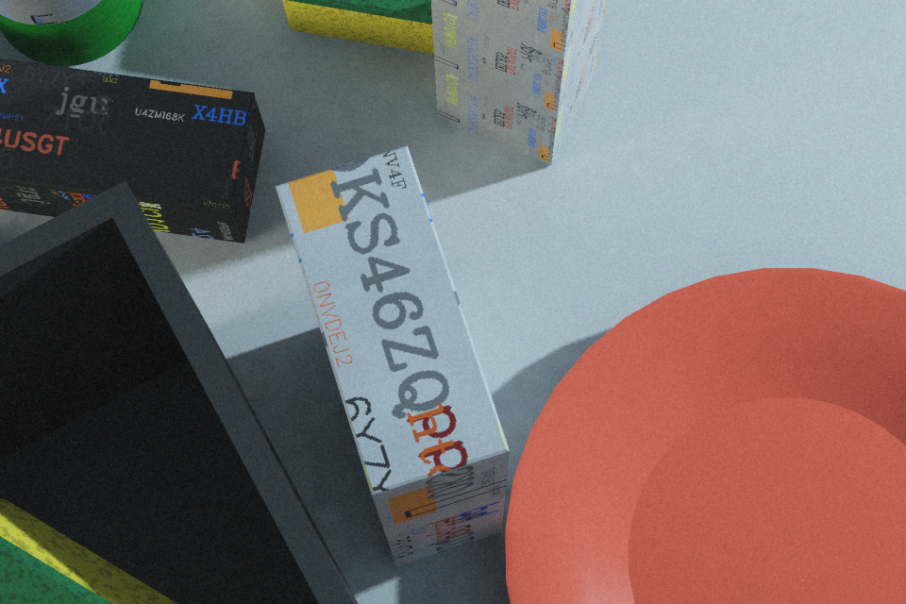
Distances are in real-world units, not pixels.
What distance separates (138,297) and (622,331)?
0.18 metres

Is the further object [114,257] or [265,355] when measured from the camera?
[265,355]

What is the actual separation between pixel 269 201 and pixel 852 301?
22.3 cm

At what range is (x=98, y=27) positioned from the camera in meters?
0.69

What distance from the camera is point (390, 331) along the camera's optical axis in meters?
0.52

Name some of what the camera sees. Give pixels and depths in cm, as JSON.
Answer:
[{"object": "box", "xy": [400, 353], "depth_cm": 51.5}]

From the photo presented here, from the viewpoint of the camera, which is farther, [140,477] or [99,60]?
[99,60]

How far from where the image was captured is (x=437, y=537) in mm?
624

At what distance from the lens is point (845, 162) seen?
701 mm

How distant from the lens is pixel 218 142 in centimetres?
66.3

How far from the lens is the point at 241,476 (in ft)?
2.19

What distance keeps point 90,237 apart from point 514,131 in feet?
0.69

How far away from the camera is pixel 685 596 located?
654mm

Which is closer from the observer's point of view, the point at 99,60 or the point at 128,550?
the point at 128,550

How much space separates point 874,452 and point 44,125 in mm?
327

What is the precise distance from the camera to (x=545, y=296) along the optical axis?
0.69 metres

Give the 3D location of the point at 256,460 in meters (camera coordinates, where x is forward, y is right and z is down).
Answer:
(0.501, -0.054, 0.044)

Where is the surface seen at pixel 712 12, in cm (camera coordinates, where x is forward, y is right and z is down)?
(71.8, 10.2, -11.4)
